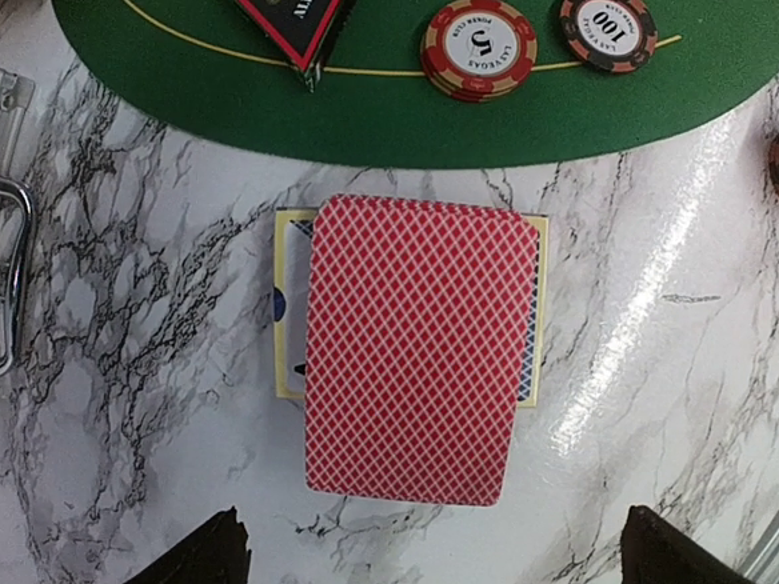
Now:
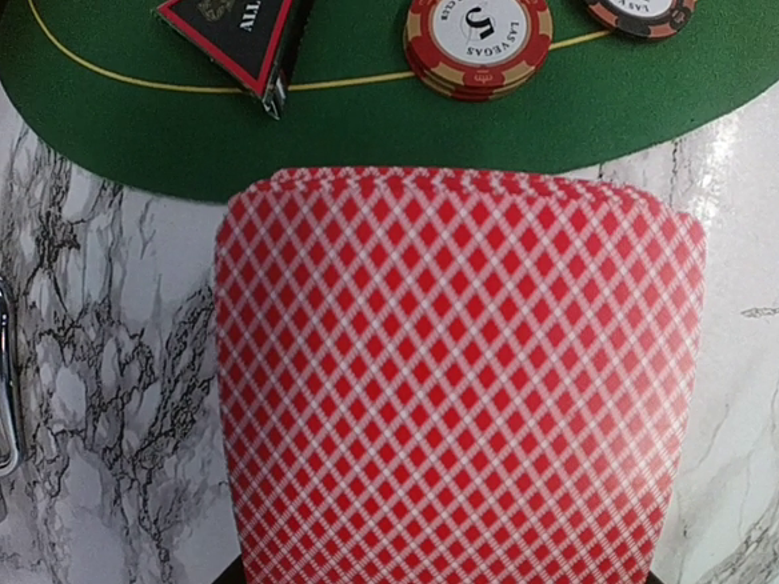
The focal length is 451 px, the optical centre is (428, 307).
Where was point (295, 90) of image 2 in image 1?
[329, 71]
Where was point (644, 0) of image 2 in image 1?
[613, 42]
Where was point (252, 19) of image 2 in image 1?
[305, 9]
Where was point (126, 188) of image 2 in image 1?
[169, 127]
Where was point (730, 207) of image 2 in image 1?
[661, 210]
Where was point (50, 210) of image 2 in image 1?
[91, 136]
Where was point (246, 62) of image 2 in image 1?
[295, 42]
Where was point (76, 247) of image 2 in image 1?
[112, 171]
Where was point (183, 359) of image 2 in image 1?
[196, 277]
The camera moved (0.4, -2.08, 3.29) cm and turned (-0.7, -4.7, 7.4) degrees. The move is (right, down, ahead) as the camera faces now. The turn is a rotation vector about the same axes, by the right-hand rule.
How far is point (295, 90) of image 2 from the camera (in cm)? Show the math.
Match in image 1: (329, 71)
Lens distortion: too large to triangulate
Depth ≈ 12.2 cm
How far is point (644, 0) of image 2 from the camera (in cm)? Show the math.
Match in image 1: (613, 42)
Lens distortion: too large to triangulate
Depth ≈ 10.2 cm
